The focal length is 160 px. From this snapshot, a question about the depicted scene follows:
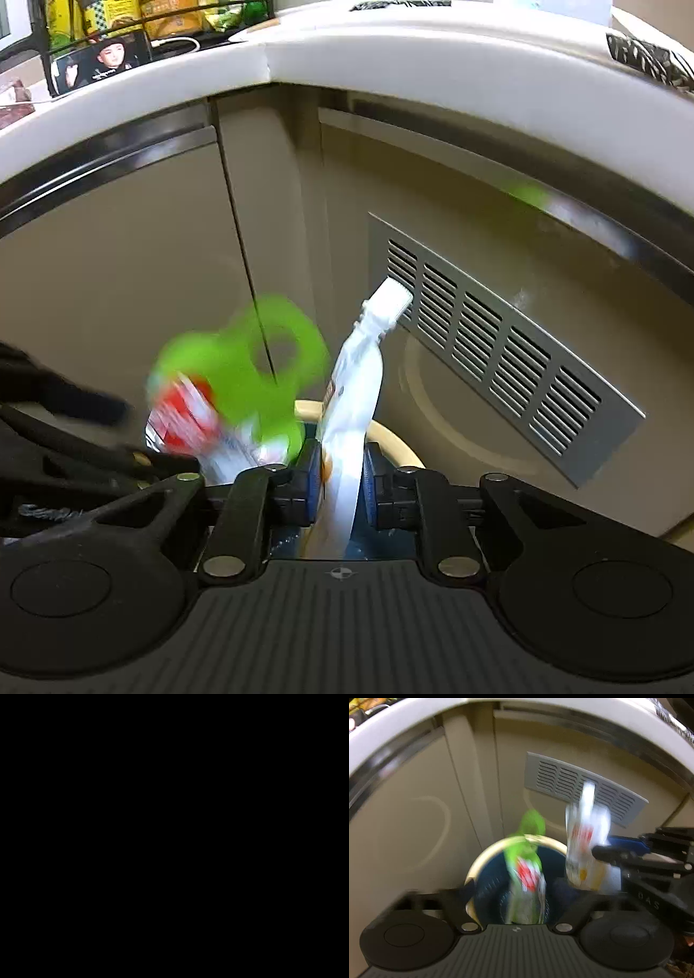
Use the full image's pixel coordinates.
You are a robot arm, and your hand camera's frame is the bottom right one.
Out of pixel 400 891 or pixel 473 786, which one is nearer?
pixel 400 891

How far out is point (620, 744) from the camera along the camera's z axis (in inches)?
6.12

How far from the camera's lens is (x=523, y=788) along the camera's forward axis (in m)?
0.310

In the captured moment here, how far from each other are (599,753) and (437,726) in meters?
0.236

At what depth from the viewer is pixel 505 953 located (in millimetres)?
45

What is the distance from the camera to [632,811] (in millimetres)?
230

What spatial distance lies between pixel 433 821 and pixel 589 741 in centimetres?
27.7

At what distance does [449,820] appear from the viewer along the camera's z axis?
290mm

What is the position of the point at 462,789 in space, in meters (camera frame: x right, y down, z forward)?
(-0.110, -0.102, 0.290)

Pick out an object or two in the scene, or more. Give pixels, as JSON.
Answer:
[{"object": "green snack bag", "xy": [526, 862]}, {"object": "grey vent grille", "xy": [579, 788]}, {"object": "round bin", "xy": [478, 862]}]

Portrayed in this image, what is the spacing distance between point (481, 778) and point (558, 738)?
20.0 cm

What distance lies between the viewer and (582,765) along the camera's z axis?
8.50 inches

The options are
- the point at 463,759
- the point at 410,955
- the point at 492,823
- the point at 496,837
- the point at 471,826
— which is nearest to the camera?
the point at 410,955

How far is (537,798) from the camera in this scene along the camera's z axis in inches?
12.48

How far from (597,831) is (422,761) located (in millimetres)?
240

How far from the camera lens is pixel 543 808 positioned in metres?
0.335

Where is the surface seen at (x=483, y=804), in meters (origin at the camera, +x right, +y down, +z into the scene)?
(-0.088, -0.093, 0.395)

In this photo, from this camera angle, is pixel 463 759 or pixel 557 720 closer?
pixel 557 720
